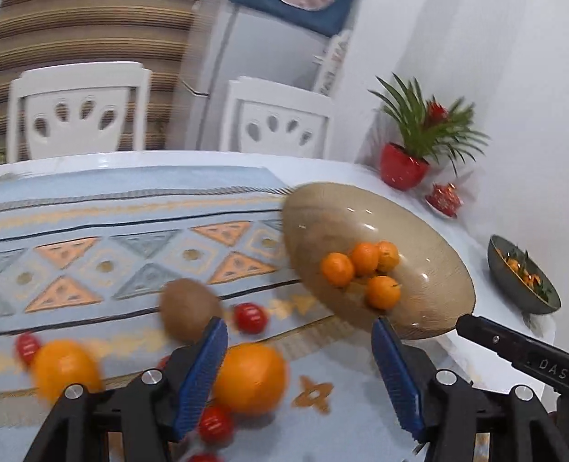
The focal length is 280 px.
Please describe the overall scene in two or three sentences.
The photograph shows a table covered with a patterned cloth, on which various round fruits and small red items are scattered near dark gripper fingers. A large container holding several orange items stands on the table, with a leafy plant in a red pot behind it. White chairs are visible in the background.
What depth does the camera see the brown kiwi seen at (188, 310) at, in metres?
About 0.208 m.
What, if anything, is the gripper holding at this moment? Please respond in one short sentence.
The gripper does not appear to be holding anything.
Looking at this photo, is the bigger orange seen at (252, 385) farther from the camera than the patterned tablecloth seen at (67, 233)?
No.
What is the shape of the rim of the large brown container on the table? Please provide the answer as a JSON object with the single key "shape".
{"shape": "round"}
